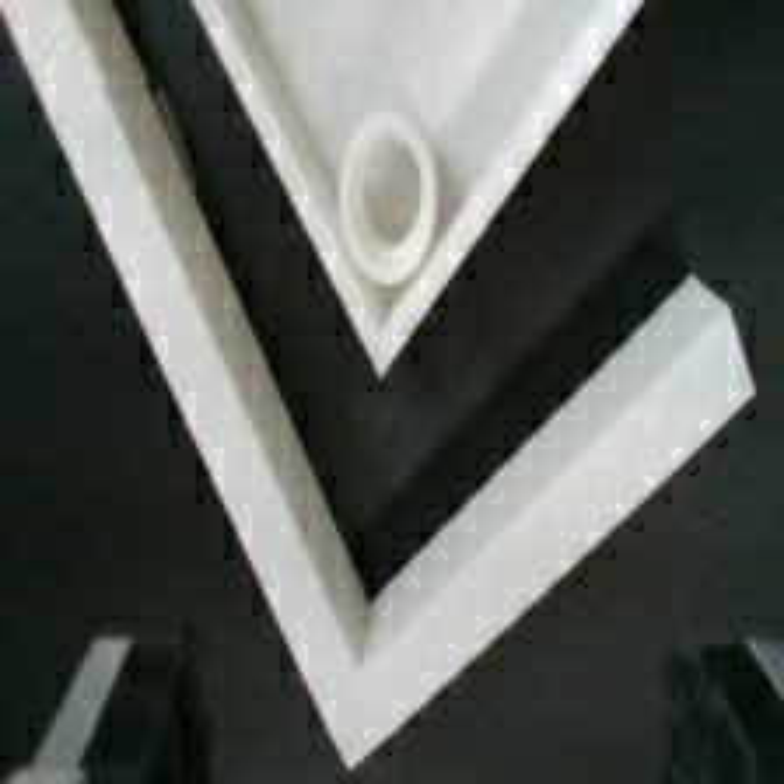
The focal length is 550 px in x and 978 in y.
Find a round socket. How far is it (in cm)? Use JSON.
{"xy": [386, 183], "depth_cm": 21.0}
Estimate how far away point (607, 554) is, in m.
0.23
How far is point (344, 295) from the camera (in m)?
0.19
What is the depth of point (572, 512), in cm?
19.8
